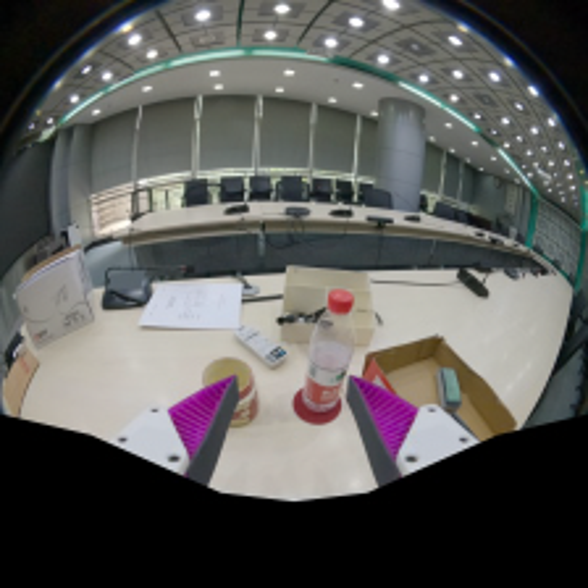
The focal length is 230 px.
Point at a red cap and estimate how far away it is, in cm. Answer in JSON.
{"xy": [339, 300], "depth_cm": 25.5}
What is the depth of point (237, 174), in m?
4.427
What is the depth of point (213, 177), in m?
4.253
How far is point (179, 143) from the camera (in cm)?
352.6
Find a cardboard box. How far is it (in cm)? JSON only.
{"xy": [408, 371], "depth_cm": 45.3}
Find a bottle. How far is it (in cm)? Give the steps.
Position in the image: (334, 337)
Edge pixels: (309, 347), (351, 354)
Size in the image = √((351 − 309)² + (354 − 347)²) = 43 px
Real size ≈ 5.4 cm
Distance from the camera = focal length × real size / size in the image = 230 × 5.4 / 43 = 28.9 cm
